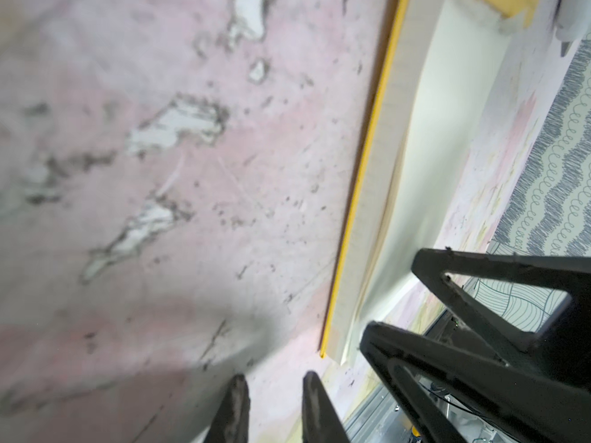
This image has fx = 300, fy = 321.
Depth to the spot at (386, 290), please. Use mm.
150 mm.
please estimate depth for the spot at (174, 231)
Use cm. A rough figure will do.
6 cm.
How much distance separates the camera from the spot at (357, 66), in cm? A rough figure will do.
8 cm.
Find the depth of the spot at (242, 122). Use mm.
60 mm.
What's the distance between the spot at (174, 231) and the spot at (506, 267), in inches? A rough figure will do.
6 in.
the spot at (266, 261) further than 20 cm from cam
No.
